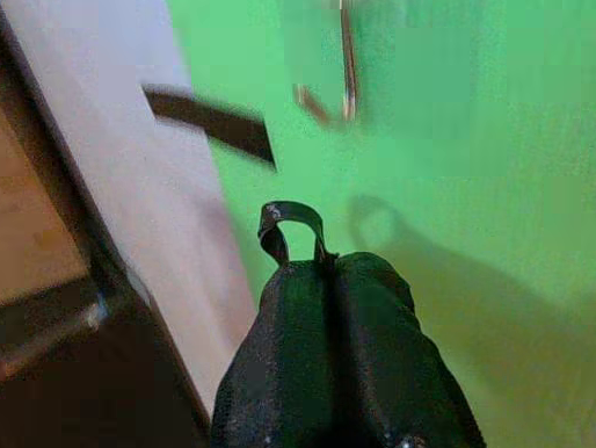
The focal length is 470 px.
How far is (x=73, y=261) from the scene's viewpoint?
58.6 cm

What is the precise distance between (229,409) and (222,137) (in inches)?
5.41

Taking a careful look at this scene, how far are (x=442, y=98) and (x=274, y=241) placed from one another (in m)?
0.047

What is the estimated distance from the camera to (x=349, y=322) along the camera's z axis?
0.243 feet

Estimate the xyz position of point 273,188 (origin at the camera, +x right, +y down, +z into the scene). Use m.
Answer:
(-0.009, -0.012, 0.167)

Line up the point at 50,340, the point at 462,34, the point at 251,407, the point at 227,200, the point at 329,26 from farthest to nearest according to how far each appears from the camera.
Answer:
1. the point at 50,340
2. the point at 227,200
3. the point at 329,26
4. the point at 462,34
5. the point at 251,407

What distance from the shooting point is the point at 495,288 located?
0.330ft

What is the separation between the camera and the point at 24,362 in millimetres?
505

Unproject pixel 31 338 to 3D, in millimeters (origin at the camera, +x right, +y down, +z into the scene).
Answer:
(-310, 133, 533)

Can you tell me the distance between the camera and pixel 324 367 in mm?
65

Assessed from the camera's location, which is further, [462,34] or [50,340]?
[50,340]

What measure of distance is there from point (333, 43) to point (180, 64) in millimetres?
100

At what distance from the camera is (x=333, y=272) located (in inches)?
3.69

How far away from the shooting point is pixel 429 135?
96 millimetres

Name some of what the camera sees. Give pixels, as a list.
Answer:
- key ring [291, 226]

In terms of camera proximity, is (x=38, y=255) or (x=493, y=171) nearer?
(x=493, y=171)

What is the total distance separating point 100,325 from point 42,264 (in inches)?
4.66

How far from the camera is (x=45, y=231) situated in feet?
1.829
